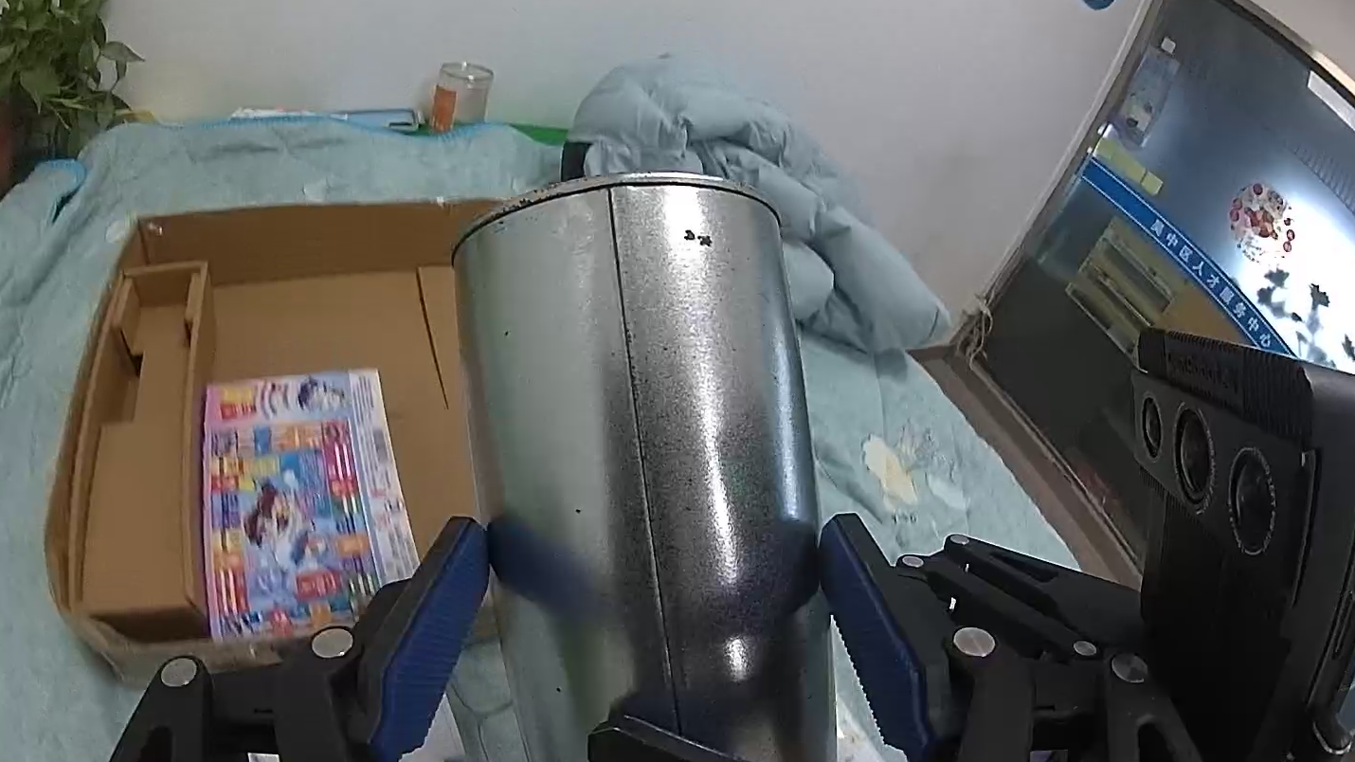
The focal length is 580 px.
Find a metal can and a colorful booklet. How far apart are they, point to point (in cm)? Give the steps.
Metal can: at (641, 449), depth ≈ 10.1 cm
Colorful booklet: at (304, 517), depth ≈ 30.7 cm
Offset in the image plane ≈ 23.0 cm
Depth offset = 30.7 − 10.1 = 20.6 cm
Total distance = √(offset in the image plane² + depth offset²) = √(23.0² + 20.6²) = 30.9 cm
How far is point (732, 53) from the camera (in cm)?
103.7
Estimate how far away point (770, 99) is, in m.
1.159
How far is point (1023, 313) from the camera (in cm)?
225.6
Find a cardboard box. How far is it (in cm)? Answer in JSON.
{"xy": [294, 287], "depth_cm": 47.2}
